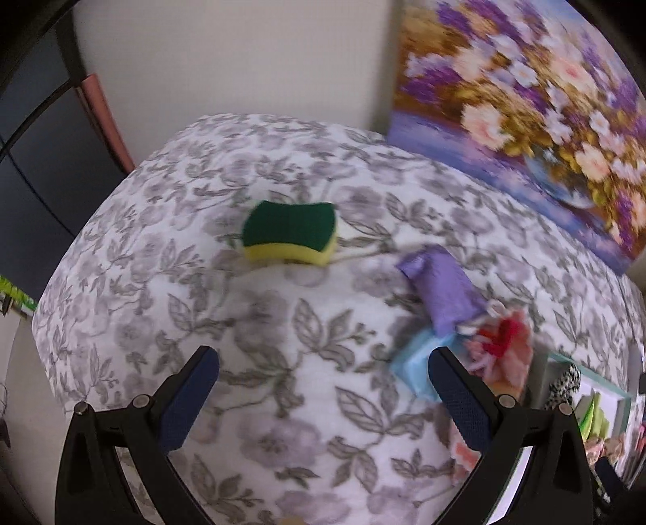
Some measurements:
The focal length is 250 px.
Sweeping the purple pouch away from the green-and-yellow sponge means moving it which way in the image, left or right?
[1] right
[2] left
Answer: 1
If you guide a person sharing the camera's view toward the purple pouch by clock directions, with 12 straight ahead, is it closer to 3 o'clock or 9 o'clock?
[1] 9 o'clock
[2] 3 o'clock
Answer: 2
